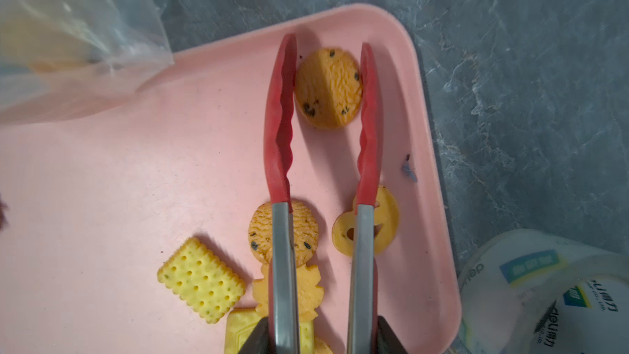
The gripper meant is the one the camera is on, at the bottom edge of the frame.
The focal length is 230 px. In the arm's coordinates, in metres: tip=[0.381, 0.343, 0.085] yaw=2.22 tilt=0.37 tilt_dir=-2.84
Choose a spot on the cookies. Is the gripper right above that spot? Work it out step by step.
Cookies: pixel (201, 281)
Going straight down, the gripper lands at: (314, 278)
Offset right in the picture ≈ -0.069 m
Offset up in the picture ≈ 0.000 m
Picture right, in the arm's axes = (cos(yaw), sin(yaw)) = (cos(2.22), sin(2.22)) = (-0.605, 0.797)
Picture up, in the arm's axes = (-sin(yaw), cos(yaw)) = (-0.797, -0.605)
Move = offset right * picture right + offset up * picture up = -0.069 * (-0.605, 0.797) + 0.000 * (-0.797, -0.605) = (0.042, -0.055) m
New position = tip + move = (0.381, 0.343) + (0.042, -0.055) = (0.423, 0.288) m
Distance to move = sqrt(0.042^2 + (-0.055)^2) = 0.069 m
Lined up (within 0.02 m)? 0.069 >= 0.02, so no
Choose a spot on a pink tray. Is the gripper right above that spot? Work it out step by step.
Pink tray: pixel (121, 162)
Going straight down, the gripper lands at: (314, 278)
Offset right in the picture ≈ -0.114 m
Offset up in the picture ≈ 0.066 m
Picture right, in the arm's axes = (cos(yaw), sin(yaw)) = (cos(2.22), sin(2.22)) = (-0.605, 0.797)
Picture up, in the arm's axes = (-sin(yaw), cos(yaw)) = (-0.797, -0.605)
Move = offset right * picture right + offset up * picture up = -0.114 * (-0.605, 0.797) + 0.066 * (-0.797, -0.605) = (0.016, -0.131) m
New position = tip + move = (0.381, 0.343) + (0.016, -0.131) = (0.397, 0.212) m
Distance to move = sqrt(0.016^2 + (-0.131)^2) = 0.132 m
Lined up (within 0.02 m)? 0.132 >= 0.02, so no
